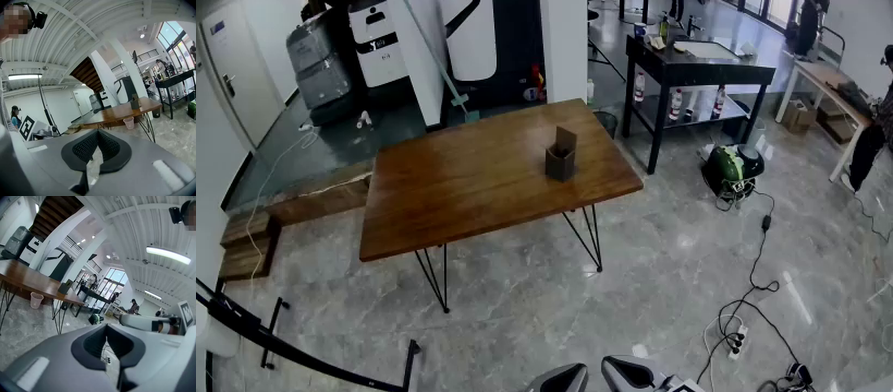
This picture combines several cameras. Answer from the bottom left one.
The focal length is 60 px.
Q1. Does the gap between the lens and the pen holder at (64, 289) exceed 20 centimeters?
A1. yes

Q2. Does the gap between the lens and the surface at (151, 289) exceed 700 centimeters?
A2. no

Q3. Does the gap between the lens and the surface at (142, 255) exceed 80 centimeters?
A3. yes

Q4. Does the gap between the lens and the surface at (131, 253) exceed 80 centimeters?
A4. yes

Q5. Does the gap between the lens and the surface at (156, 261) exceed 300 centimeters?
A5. no

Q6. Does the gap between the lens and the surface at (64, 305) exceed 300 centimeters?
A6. no

